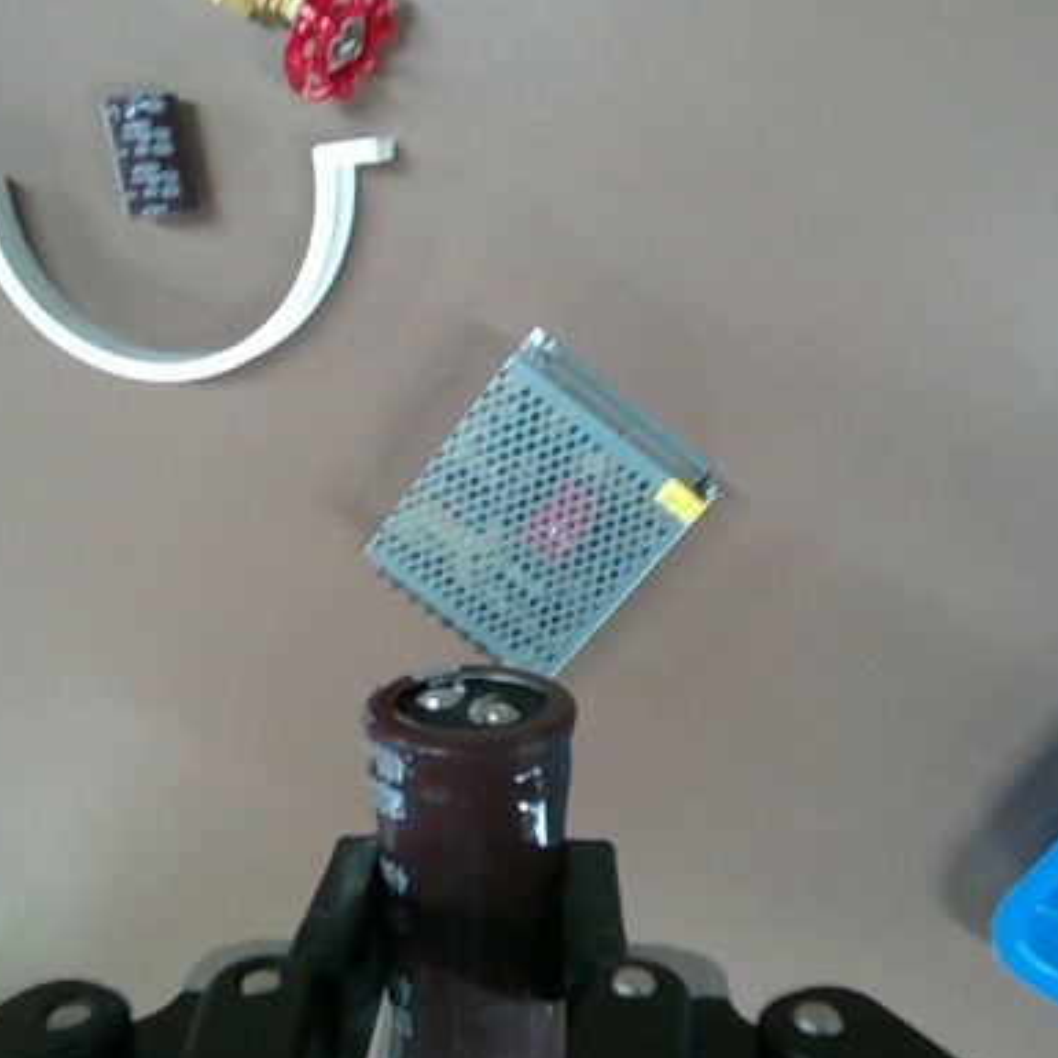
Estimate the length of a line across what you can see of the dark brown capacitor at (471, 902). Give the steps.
Actual size: about 2.3 cm
Edge pixels: (391, 902), (561, 902)
Apparent size = 561 - 391 = 170 px
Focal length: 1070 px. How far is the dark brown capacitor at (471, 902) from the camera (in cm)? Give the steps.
Depth = focal length * actual size / apparent size = 1070 * 2.3 / 170 = 14.5 cm
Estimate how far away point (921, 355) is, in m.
0.43
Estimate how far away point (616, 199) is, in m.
0.43
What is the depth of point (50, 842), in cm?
57.5
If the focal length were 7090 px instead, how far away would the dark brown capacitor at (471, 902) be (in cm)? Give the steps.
Depth = focal length * actual size / apparent size = 7090 * 2.3 / 170 = 95.9 cm
